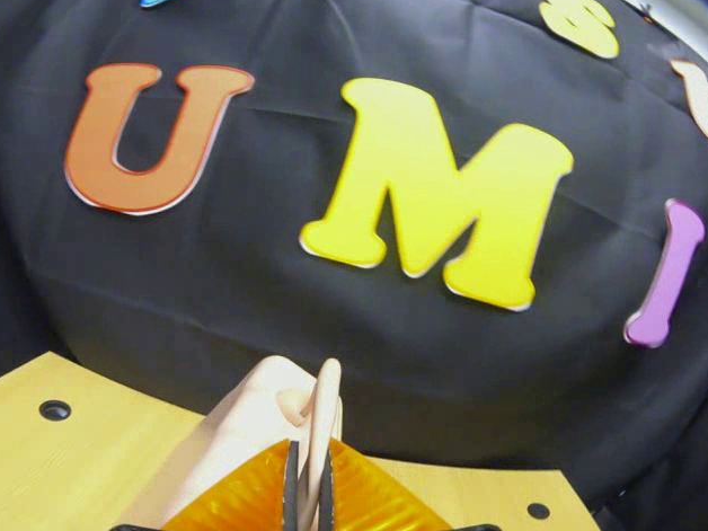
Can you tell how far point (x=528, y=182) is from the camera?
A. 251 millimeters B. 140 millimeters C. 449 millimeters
C

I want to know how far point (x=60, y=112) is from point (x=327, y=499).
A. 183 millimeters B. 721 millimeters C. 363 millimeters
B

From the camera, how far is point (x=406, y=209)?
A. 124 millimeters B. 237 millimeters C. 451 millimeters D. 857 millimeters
C

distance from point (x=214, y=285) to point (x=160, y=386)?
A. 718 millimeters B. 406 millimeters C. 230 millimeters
C

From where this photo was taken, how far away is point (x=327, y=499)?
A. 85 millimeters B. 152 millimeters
A

